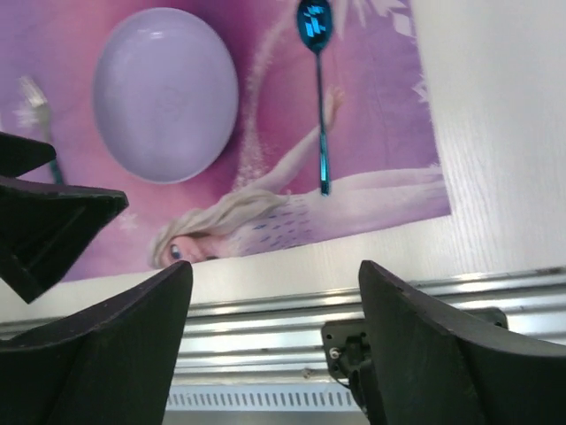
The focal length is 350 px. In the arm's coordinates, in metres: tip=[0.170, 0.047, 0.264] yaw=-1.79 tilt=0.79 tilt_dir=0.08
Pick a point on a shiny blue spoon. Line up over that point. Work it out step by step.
Shiny blue spoon: pixel (317, 17)
Going straight down, the gripper lands at: (338, 206)
Offset right in the image ≈ -0.026 m
Offset up in the image ≈ 0.196 m
Image right, in the arm's axes = (cos(yaw), sin(yaw)) = (cos(-1.79), sin(-1.79)) = (-0.217, -0.976)
Image up, in the arm's axes = (-sin(yaw), cos(yaw)) = (0.976, -0.217)
Move = offset right × image right + offset up × image up = -0.026 × (-0.217, -0.976) + 0.196 × (0.976, -0.217) = (0.197, -0.017) m
New position = tip + move = (0.170, 0.047) + (0.197, -0.017) = (0.367, 0.030) m
Length of the move = √(0.197² + (-0.017)²) = 0.198 m
Lined up to begin with (within 0.02 m)? 0.198 ≥ 0.02, so no
